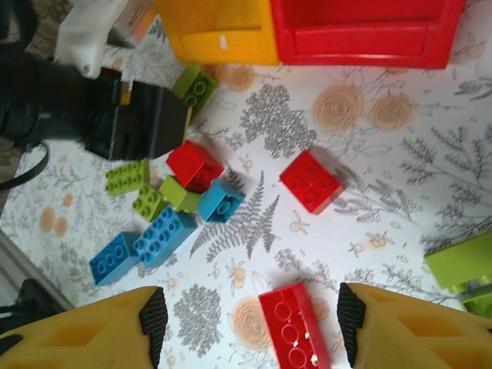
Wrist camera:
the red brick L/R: Right
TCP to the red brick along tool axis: 77 millimeters
